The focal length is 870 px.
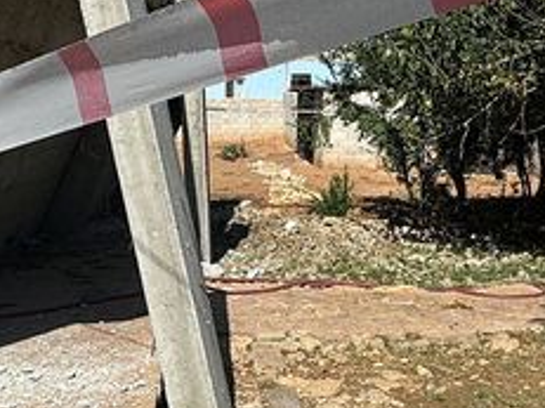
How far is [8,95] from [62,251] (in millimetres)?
8348

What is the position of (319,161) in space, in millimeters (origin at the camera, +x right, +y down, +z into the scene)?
(1228, -1144, 23127)

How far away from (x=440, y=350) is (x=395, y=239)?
18.2ft

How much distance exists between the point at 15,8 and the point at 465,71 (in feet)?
17.9

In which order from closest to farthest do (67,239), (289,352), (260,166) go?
(289,352), (67,239), (260,166)

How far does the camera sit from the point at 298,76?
98.5 ft

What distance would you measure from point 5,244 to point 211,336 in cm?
534

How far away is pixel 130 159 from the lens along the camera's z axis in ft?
13.3

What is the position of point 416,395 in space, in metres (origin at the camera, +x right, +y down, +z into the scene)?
(0.91, 1.21, 5.77)

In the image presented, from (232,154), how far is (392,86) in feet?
44.3

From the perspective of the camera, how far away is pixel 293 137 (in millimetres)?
25955

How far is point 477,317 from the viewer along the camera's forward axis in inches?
310

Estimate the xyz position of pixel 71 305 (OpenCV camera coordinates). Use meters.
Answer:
(-1.61, 0.80, 7.01)

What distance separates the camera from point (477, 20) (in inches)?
399

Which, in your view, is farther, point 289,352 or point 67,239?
point 67,239

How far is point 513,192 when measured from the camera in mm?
17174

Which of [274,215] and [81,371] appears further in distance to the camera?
[274,215]

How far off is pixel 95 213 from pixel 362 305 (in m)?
5.54

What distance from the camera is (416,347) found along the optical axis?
6.90m

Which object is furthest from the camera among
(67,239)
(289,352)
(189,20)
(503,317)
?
(67,239)

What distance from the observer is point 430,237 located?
12.4m

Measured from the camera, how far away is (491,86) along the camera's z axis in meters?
9.77

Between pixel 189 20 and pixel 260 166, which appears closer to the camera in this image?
pixel 189 20
